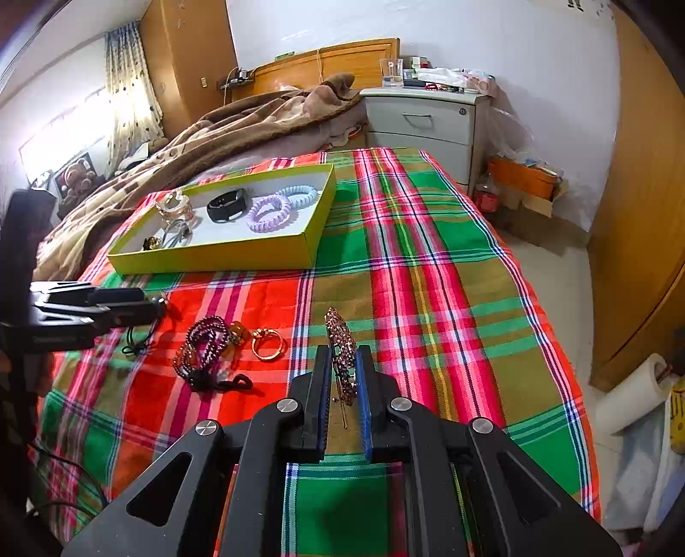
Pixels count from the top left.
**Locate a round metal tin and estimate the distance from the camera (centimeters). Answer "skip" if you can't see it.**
skip

